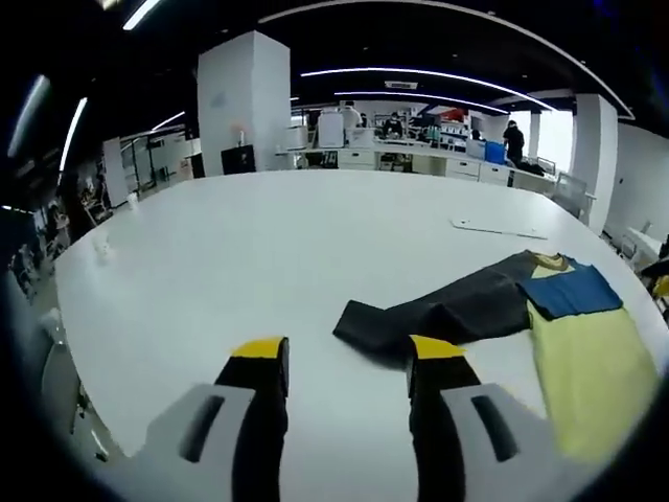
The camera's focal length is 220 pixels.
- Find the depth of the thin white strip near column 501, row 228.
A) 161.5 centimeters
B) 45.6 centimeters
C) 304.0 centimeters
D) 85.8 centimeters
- B)
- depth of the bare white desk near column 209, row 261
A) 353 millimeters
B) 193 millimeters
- A)
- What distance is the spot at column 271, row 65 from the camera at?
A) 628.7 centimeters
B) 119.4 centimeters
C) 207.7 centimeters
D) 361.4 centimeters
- C)
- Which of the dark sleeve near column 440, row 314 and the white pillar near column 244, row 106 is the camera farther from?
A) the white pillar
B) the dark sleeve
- A)
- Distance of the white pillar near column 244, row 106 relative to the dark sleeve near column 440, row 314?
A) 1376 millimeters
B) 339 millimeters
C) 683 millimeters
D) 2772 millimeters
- D)
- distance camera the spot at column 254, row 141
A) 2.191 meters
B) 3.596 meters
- A)
